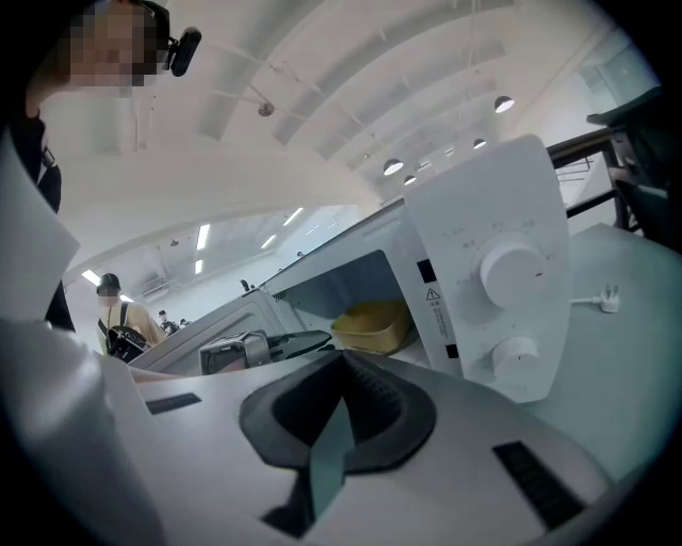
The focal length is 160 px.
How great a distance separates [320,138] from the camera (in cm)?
341.9

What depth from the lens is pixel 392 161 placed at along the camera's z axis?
10.832 feet

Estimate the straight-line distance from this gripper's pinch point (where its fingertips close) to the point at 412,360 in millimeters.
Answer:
175

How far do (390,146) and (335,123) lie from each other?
2238 mm

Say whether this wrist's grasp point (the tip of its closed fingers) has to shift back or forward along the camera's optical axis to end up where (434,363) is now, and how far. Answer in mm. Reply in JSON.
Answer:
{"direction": "forward", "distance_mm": 66}

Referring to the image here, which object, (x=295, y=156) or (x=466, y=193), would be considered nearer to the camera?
(x=466, y=193)

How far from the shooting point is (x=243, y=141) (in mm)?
2295

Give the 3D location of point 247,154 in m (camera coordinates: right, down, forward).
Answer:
(-1.777, -2.207, 2.359)

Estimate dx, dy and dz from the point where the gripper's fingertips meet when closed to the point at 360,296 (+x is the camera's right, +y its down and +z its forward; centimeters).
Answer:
(6.5, 2.8, 40.6)

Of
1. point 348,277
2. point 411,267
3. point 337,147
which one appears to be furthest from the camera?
point 337,147

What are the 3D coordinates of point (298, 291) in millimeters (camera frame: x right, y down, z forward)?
(-111, 50, 398)

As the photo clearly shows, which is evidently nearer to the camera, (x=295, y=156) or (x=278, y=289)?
(x=278, y=289)

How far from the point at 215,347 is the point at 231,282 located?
22.854 feet

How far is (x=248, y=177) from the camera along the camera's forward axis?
233.3 cm

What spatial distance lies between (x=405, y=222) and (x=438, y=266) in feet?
0.16

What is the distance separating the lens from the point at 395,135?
3.96 m

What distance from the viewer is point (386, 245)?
0.15m

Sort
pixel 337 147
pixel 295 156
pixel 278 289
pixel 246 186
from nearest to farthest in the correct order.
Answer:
pixel 278 289
pixel 246 186
pixel 295 156
pixel 337 147

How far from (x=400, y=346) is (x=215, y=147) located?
3.52m

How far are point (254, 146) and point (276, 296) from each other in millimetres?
3698

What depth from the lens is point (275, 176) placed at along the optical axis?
2807 mm

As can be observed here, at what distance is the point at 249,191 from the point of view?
2313 mm

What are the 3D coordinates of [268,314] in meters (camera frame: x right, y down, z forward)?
(-0.163, 0.092, 0.327)

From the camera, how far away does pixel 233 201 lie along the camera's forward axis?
206.0 cm

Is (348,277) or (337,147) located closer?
(348,277)

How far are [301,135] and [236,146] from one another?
159.8 centimetres

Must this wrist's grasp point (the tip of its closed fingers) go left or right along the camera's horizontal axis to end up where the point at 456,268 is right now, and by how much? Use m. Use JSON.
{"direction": "right", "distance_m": 0.085}
